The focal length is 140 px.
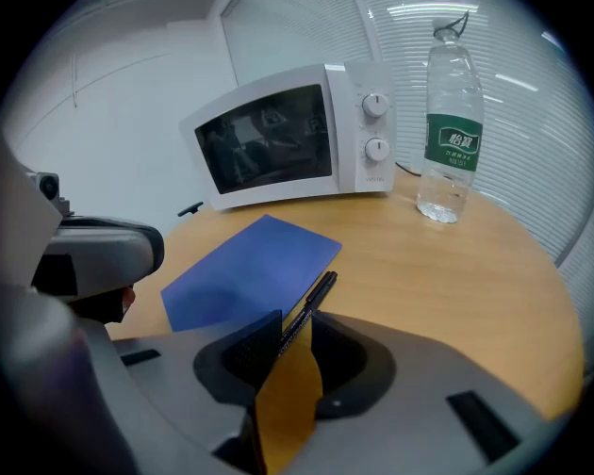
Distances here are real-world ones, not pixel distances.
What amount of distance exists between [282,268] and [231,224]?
19.6cm

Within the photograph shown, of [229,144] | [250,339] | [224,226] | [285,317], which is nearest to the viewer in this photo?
[250,339]

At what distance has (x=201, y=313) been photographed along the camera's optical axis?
137 millimetres

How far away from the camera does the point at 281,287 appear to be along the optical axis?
5.89 inches

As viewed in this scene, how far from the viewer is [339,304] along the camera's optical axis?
12.3 centimetres

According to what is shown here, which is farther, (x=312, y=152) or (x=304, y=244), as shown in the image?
(x=312, y=152)

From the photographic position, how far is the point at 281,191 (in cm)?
29.7

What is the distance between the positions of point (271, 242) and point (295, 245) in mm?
41

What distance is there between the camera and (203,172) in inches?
11.34

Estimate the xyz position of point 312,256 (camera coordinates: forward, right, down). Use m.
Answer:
(0.177, 0.020, 0.025)

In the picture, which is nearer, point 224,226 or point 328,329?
point 328,329

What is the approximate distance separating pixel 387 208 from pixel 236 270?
276 mm

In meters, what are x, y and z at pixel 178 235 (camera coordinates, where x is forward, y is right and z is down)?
(0.338, -0.338, -0.008)

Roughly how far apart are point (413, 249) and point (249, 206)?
360mm

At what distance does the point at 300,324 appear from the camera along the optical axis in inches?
4.76

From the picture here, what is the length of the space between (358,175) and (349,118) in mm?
104

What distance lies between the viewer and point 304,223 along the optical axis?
0.247 m

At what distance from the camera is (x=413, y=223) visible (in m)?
0.189

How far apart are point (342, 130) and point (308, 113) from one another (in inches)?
2.62

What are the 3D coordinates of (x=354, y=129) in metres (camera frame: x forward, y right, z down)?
(0.184, 0.091, -0.171)

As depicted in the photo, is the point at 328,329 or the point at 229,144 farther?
the point at 229,144

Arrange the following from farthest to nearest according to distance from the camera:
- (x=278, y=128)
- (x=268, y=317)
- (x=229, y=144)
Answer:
(x=229, y=144)
(x=278, y=128)
(x=268, y=317)

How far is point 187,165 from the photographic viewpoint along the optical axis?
38.99 inches
